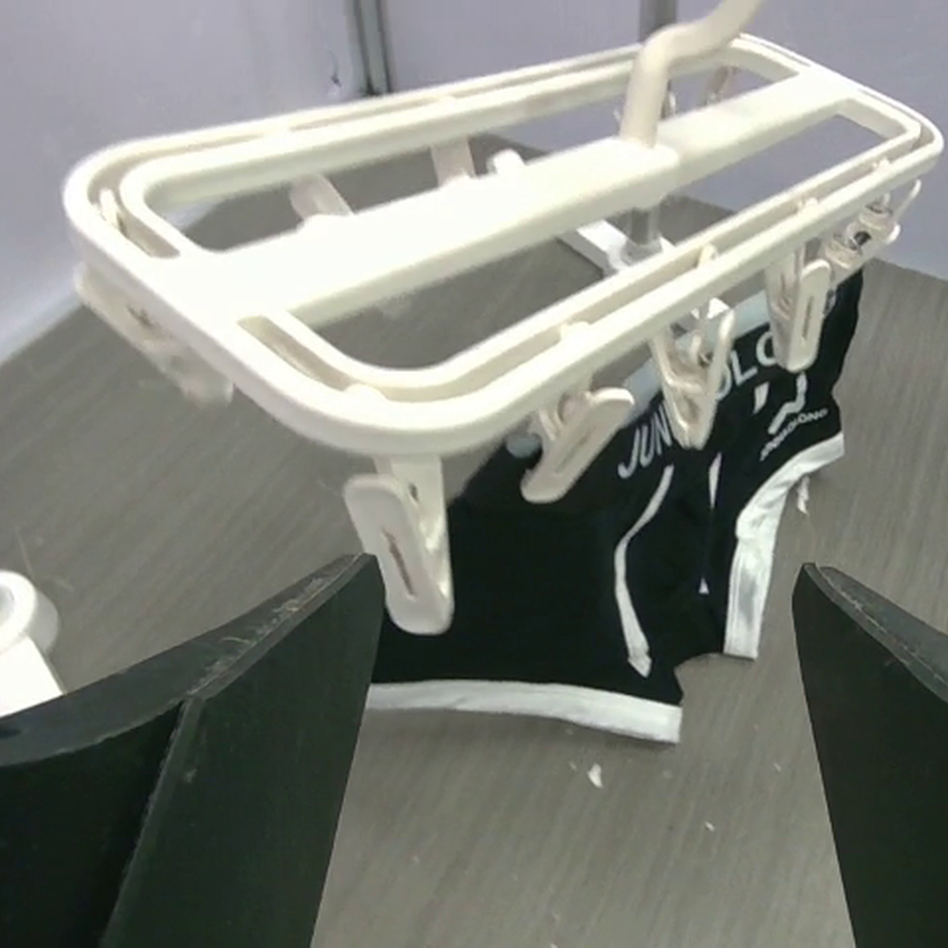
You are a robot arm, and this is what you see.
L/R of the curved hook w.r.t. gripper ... Right.
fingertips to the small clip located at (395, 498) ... 0.066 m.
